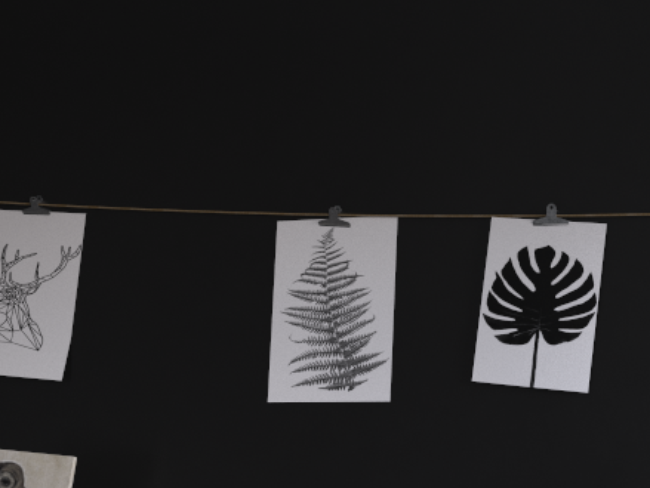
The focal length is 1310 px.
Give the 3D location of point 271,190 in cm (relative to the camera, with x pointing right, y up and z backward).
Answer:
(-19, 20, -485)

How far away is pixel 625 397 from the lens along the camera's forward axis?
4217 millimetres

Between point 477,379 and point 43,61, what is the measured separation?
7.26 ft

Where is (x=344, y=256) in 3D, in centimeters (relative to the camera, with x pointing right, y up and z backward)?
(7, -5, -469)

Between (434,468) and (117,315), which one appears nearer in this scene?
(434,468)

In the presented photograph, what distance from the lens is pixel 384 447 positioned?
451cm

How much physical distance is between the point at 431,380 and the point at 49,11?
2200 millimetres

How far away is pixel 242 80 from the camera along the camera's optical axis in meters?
4.97

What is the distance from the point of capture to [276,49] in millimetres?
4936

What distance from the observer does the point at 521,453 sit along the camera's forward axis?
432 cm

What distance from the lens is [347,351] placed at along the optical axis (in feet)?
15.2

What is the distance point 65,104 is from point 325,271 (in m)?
1.32

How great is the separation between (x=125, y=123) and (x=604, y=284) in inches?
77.9

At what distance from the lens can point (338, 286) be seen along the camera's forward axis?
4677mm

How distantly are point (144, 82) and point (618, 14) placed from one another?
1834 millimetres

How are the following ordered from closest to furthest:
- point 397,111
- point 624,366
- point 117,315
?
point 624,366, point 397,111, point 117,315

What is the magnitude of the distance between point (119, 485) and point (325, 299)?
1041 millimetres

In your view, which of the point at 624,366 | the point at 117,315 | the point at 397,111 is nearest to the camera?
the point at 624,366

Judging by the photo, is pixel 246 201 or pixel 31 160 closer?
pixel 246 201

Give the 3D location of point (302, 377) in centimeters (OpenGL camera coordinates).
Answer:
(-8, -48, -467)

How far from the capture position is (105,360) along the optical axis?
16.4 ft

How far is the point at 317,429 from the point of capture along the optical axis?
462cm
